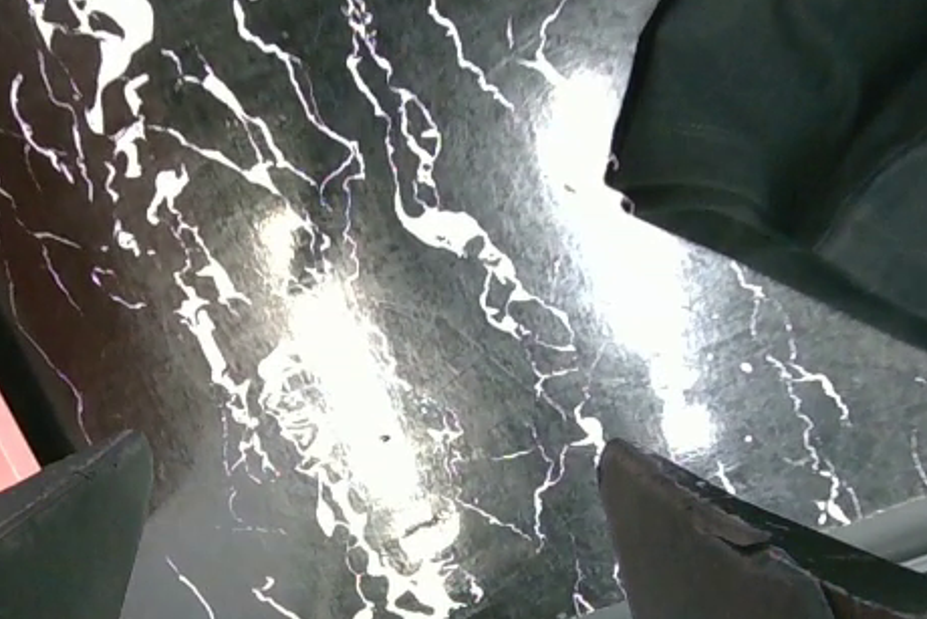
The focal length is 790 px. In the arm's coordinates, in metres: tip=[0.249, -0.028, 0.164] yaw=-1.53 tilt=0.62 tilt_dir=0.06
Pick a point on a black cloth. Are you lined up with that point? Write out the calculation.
Black cloth: at (823, 126)
Going straight down, the gripper lands at: (386, 307)
Error right in the picture: about 0.151 m
Error up in the picture: about 0.069 m
Picture right, in the arm's axes = (cos(yaw), sin(yaw)) = (cos(-1.53), sin(-1.53)) = (0.041, -0.999)
Picture up, in the arm's axes = (-sin(yaw), cos(yaw)) = (0.999, 0.041)
Move = error right * picture right + error up * picture up = 0.151 * (0.041, -0.999) + 0.069 * (0.999, 0.041) = (0.075, -0.148) m
Goal = tip + move = (0.249, -0.028) + (0.075, -0.148) = (0.324, -0.176) m
Length of the move = sqrt(0.075^2 + (-0.148)^2) = 0.166 m
Lined up (within 0.02 m)? 0.166 >= 0.02, so no
